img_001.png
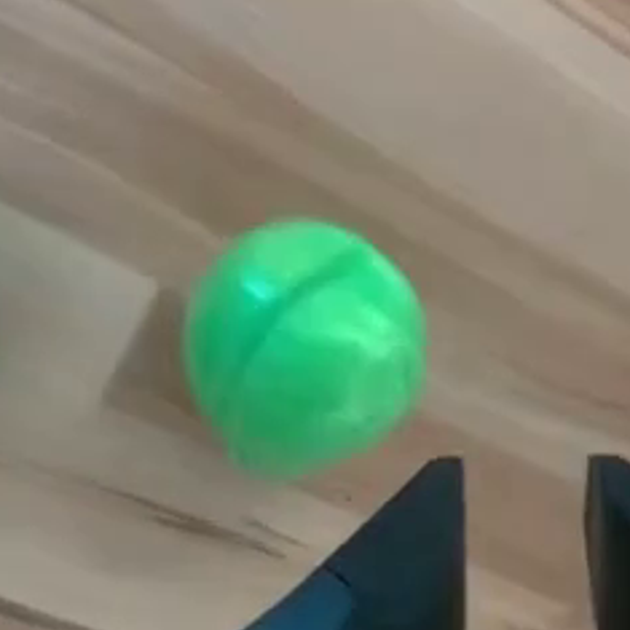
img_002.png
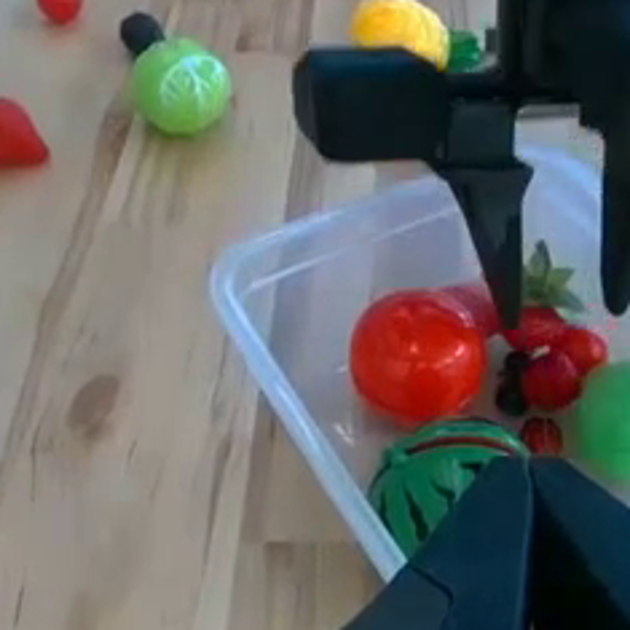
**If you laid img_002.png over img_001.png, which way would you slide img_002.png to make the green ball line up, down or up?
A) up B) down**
B)

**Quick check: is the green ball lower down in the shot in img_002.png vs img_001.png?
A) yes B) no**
B)

